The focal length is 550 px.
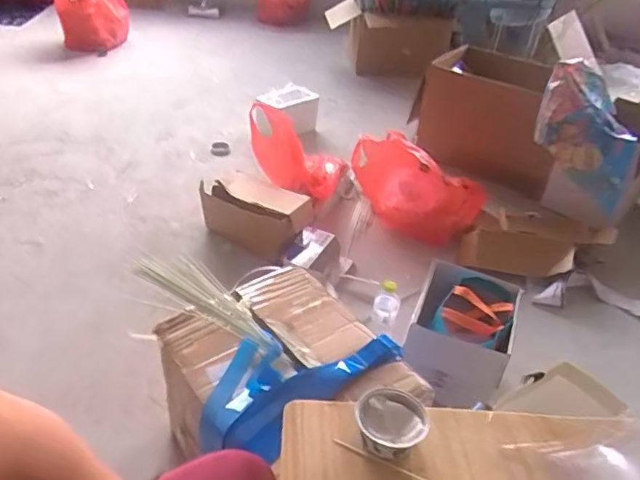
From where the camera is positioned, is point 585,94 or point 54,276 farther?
point 585,94

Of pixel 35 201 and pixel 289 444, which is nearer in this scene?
pixel 289 444

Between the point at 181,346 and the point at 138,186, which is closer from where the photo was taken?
the point at 181,346

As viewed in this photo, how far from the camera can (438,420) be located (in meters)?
0.697

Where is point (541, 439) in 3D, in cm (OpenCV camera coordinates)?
(27.3, 24.6, 67.8)

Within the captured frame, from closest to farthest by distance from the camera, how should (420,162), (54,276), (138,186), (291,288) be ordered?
(291,288) < (54,276) < (420,162) < (138,186)

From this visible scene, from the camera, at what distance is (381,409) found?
2.161 ft

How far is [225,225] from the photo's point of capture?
1889 millimetres

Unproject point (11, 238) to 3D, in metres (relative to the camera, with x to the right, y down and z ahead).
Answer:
(-1.032, -0.004, 1.838)

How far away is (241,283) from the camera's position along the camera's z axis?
1.205 meters

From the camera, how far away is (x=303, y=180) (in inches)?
78.30

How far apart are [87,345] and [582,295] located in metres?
1.509

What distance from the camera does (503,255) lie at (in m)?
1.810

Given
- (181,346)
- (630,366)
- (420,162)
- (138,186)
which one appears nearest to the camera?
(181,346)

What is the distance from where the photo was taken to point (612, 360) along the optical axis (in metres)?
1.550

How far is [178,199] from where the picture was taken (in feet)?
6.820

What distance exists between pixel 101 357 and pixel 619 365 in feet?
4.702

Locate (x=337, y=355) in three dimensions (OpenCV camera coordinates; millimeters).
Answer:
(33, 215, 1028)

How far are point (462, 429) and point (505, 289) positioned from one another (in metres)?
0.776

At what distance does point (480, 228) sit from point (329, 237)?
1.655ft

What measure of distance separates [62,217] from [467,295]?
1.506 meters

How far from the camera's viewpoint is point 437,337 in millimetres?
1209

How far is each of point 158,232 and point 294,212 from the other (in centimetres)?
47.2
